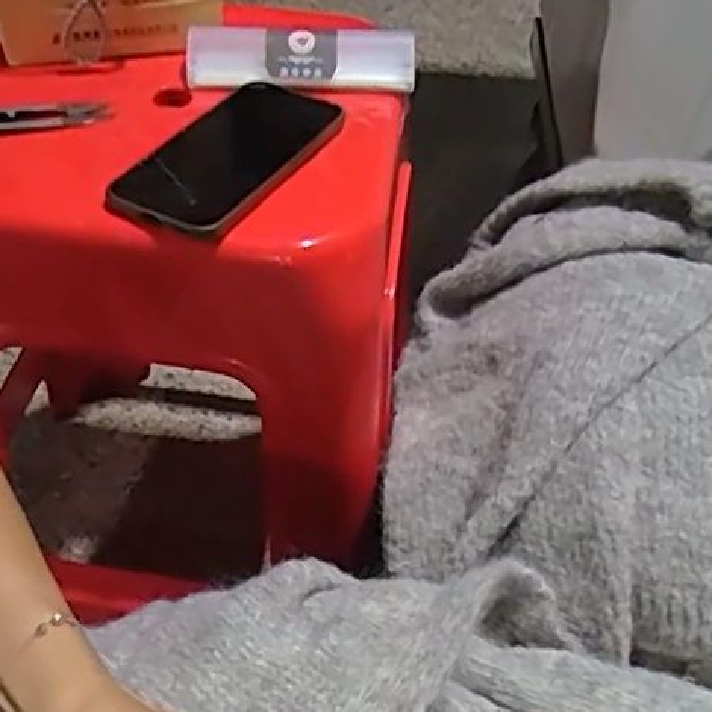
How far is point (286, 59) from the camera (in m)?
0.582
